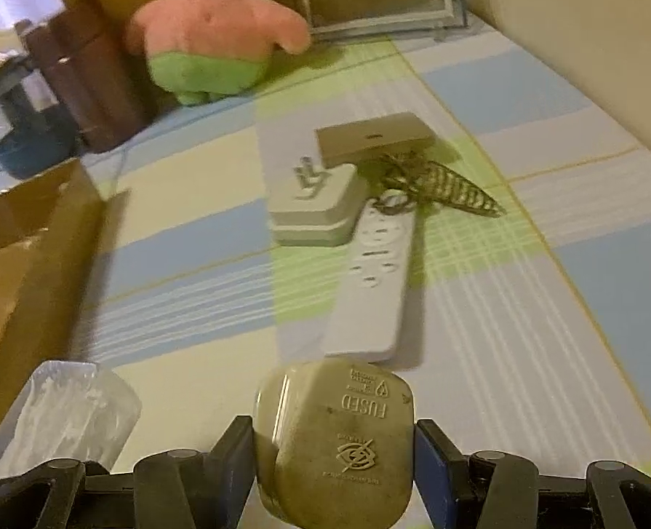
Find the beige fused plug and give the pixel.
(337, 452)
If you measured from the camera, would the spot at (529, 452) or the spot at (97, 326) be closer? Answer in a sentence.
The spot at (529, 452) is nearer.
